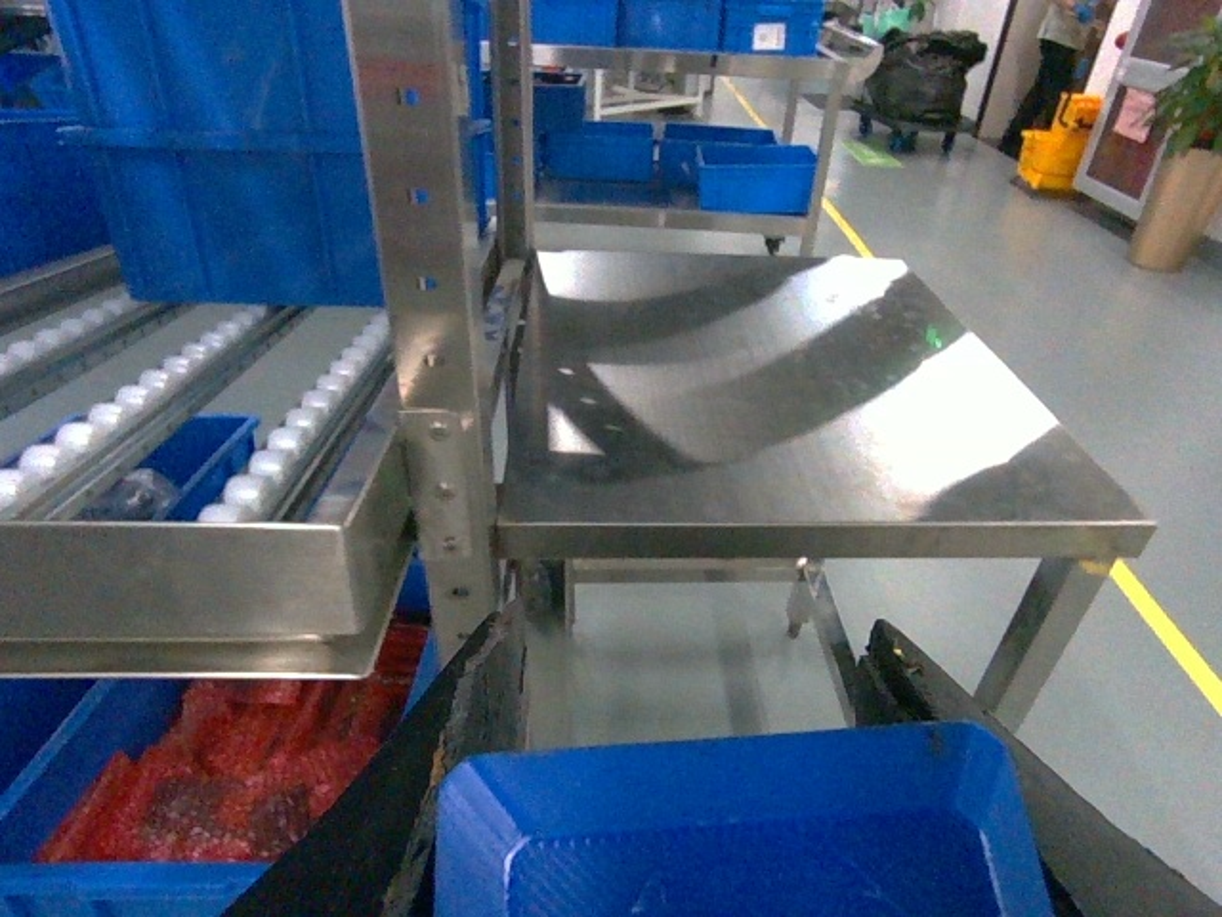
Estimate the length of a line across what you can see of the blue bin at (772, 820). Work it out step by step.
Physical span ~ 4.5 cm
Edge pixels: (440, 820), (1026, 820)
Apparent span = 1026 - 440 = 586 px
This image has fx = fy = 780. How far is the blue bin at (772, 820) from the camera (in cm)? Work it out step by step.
Distance = focal length * physical span / apparent span = 780 * 4.5 / 586 = 6.0 cm
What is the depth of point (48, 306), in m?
0.81
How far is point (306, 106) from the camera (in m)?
0.72
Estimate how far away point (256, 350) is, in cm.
78.0
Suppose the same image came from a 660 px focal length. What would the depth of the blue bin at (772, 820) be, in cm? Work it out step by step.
Distance = focal length * physical span / apparent span = 660 * 4.5 / 586 = 5.1 cm
